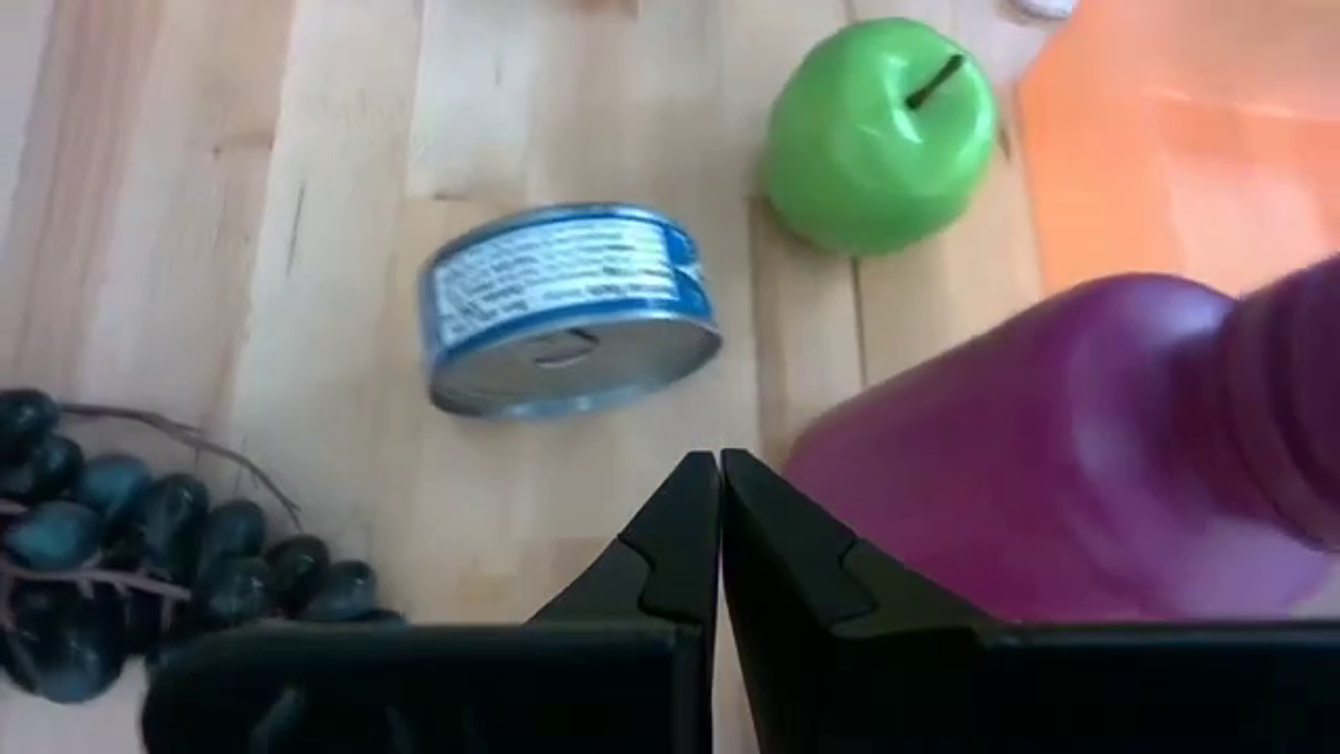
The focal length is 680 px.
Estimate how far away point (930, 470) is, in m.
0.157
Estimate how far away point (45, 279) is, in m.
0.216
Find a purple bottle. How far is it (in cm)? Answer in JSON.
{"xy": [1047, 461], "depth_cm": 12.3}
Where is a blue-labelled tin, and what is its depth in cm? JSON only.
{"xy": [566, 308], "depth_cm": 16.1}
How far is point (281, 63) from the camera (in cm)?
25.1
